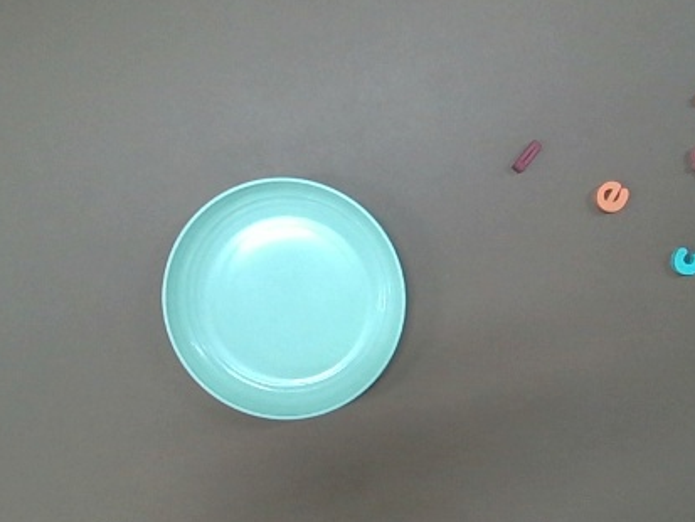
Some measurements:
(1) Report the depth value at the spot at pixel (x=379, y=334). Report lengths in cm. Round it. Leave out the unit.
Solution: 54
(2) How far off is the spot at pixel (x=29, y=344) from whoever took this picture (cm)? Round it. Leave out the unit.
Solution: 56
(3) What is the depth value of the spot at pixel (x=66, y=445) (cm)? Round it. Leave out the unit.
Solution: 57
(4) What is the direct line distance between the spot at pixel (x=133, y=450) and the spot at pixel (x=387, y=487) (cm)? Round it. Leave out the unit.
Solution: 22
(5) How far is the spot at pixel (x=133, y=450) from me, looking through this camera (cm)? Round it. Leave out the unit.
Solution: 57
